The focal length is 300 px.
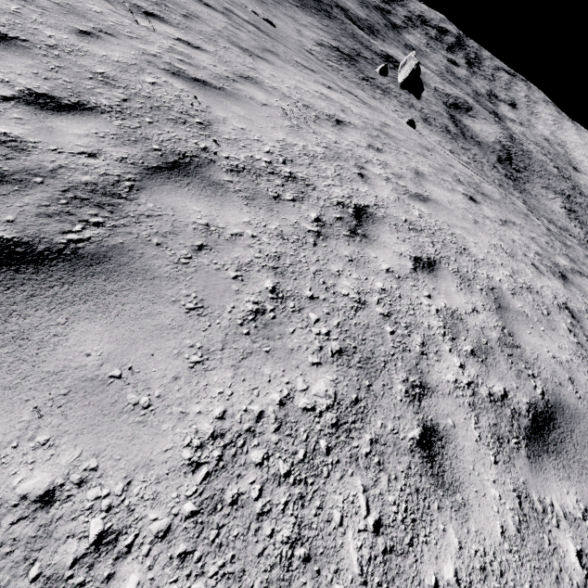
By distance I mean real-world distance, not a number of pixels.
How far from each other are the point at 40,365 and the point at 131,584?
97cm

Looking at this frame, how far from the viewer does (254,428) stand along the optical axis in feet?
5.18

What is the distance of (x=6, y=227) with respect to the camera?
1724 millimetres

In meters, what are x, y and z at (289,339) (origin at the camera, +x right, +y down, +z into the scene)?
(-0.03, 0.32, 2.06)

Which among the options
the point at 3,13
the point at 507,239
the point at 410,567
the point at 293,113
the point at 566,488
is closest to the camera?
the point at 410,567

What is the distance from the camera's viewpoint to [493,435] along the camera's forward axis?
226 cm

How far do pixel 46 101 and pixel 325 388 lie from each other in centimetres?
338

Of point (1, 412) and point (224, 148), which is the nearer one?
point (1, 412)

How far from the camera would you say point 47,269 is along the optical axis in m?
1.67

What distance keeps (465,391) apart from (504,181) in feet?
211

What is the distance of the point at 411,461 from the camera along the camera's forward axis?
72.0 inches

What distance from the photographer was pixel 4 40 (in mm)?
2867

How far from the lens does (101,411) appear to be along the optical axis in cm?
135

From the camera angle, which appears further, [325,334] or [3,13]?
[3,13]

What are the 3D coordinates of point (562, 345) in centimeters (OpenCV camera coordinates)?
(346, 66, 382)

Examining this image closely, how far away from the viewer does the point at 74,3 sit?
168 inches

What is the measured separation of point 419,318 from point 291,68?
29.4ft

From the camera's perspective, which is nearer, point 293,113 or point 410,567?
point 410,567

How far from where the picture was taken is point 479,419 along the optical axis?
7.56ft

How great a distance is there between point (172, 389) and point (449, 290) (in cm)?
321

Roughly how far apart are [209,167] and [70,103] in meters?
1.31

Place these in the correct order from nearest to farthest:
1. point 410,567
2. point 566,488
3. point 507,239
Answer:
point 410,567, point 566,488, point 507,239

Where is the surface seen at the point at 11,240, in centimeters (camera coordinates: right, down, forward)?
(-160, -30, 169)
